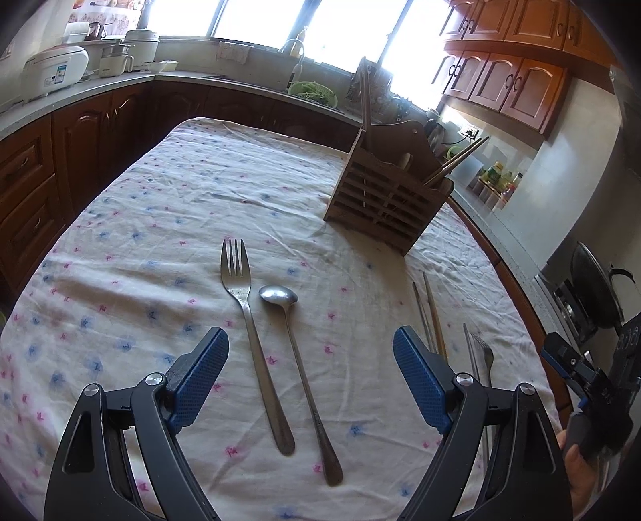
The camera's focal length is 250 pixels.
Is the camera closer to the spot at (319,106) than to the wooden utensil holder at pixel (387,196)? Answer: no
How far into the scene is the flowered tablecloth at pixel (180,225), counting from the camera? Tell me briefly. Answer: Close to 23.7 centimetres.
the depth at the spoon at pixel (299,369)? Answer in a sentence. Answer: It's roughly 17.7 centimetres from the lens.
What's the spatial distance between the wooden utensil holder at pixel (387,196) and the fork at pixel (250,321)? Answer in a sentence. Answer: The distance is about 23.5 centimetres.
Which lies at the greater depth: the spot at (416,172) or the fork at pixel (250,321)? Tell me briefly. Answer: The spot at (416,172), I'd say.
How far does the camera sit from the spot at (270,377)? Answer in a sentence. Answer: The depth is 16.2 centimetres.
